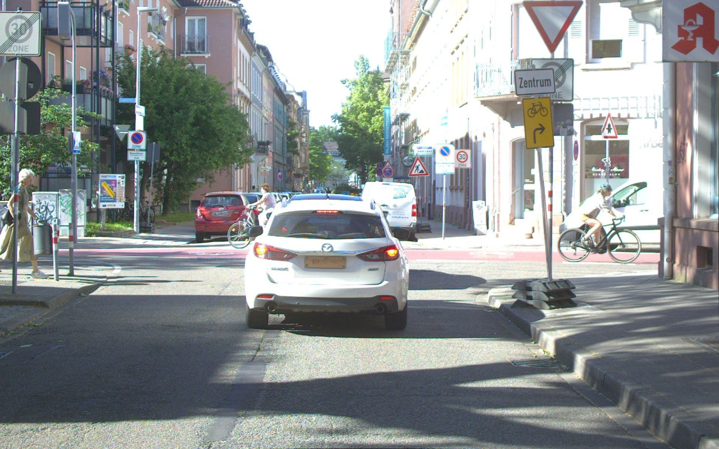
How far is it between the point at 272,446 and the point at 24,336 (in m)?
7.39

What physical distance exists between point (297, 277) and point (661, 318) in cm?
404

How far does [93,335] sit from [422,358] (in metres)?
4.07

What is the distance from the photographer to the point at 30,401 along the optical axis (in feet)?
31.3

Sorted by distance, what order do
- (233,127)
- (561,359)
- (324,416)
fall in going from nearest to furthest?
1. (324,416)
2. (561,359)
3. (233,127)

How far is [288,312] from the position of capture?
46.7 ft

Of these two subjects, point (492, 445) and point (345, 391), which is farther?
point (345, 391)

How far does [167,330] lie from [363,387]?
459 cm

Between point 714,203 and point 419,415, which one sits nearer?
point 419,415

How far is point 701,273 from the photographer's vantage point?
17.8 m

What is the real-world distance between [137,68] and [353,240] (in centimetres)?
3998

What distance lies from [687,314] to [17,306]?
8.48 meters

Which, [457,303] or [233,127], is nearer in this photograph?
[457,303]

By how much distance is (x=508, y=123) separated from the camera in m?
39.4

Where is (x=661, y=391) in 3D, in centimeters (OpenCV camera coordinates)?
(223, 124, 937)

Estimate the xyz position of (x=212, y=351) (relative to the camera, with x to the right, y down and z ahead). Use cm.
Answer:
(-142, 128, 1259)

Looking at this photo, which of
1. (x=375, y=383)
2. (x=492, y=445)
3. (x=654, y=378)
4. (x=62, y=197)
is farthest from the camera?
(x=62, y=197)

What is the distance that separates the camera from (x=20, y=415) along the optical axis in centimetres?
899

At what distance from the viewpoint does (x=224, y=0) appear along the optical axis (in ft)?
254

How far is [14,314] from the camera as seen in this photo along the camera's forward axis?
15.9 m

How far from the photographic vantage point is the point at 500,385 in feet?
35.0

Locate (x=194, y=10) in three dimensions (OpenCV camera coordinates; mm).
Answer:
(-9796, -12528, 77079)

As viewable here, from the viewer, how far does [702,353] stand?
11.1 metres
